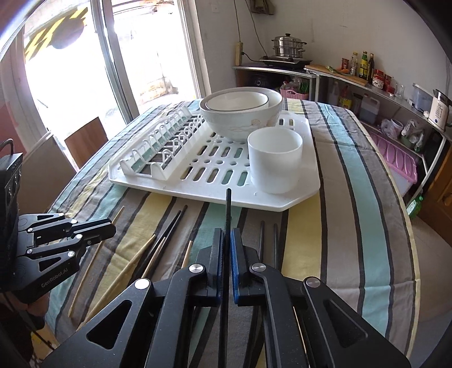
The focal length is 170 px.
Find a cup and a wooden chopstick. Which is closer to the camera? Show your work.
Cup: at (280, 165), depth ~ 18.3 cm
Wooden chopstick: at (106, 299), depth ~ 14.5 cm
Comparison: 14.5 < 18.3
Answer: wooden chopstick
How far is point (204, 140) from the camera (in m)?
0.338
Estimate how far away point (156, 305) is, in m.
0.063
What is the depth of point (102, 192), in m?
0.283
